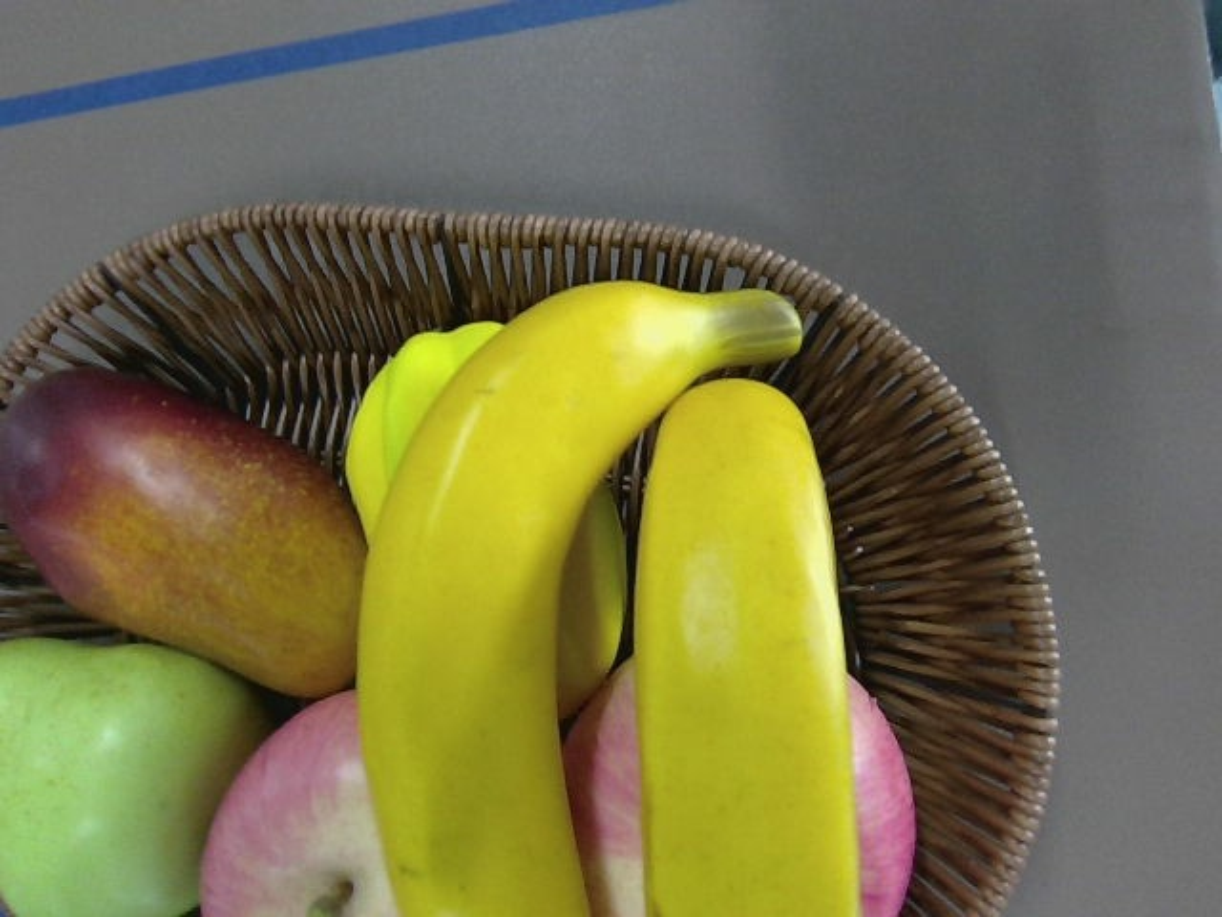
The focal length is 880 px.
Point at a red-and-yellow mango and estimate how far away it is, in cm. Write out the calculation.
Position in the image: (184, 535)
Edges: (141, 635), (228, 413)
Size in the image = √((228 − 141)² + (635 − 413)²) = 238 px
Physical size ≈ 6.1 cm
Distance = focal length × physical size / size in the image = 880 × 6.1 / 238 = 22.6 cm
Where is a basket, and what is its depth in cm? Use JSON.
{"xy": [955, 572], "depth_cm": 22.0}
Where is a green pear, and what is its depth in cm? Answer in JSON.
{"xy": [96, 784], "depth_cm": 21.3}
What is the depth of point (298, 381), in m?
0.276
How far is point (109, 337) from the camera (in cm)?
26.1
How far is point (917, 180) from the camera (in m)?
0.258
